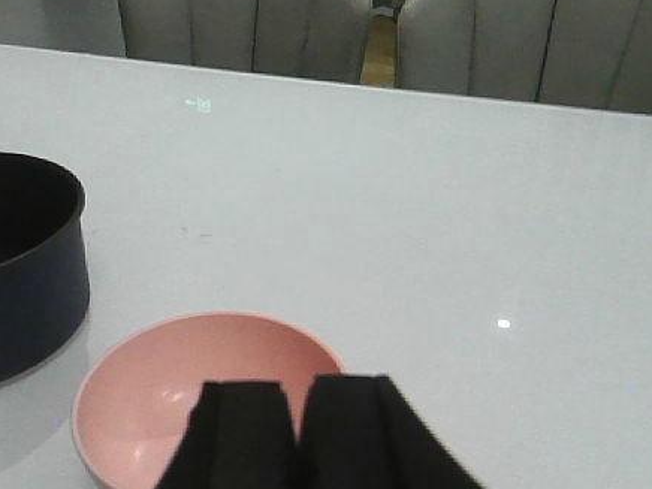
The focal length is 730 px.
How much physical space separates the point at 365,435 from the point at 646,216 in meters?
0.608

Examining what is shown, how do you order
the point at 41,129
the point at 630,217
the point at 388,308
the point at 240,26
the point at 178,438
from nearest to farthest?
the point at 178,438
the point at 388,308
the point at 630,217
the point at 41,129
the point at 240,26

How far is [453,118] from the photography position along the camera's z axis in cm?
82.2

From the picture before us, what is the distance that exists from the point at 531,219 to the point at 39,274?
1.328 feet

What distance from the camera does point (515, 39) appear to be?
1255 millimetres

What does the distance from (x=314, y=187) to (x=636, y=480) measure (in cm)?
36.5

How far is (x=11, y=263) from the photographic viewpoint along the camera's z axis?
394 mm

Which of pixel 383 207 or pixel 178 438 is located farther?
pixel 383 207

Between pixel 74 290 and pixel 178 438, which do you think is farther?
pixel 74 290

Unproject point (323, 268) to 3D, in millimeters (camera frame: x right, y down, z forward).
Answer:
(-2, 18, 561)

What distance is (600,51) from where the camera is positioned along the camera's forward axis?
3.970 feet

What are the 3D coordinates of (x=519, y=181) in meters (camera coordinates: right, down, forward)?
(0.178, -0.058, 0.695)

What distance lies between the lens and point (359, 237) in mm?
601

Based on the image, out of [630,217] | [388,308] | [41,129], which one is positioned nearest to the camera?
[388,308]

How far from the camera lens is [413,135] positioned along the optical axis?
779 millimetres

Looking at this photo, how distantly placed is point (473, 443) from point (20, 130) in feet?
1.895

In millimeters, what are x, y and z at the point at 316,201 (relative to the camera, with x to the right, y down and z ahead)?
(-9, -38, 651)

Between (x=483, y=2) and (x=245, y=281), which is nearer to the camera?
(x=245, y=281)

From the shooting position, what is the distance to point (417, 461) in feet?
0.307

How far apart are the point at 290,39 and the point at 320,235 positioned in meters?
0.858

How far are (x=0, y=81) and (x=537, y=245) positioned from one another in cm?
66.0

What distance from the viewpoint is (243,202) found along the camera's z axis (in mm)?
642

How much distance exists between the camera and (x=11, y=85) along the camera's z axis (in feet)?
2.852
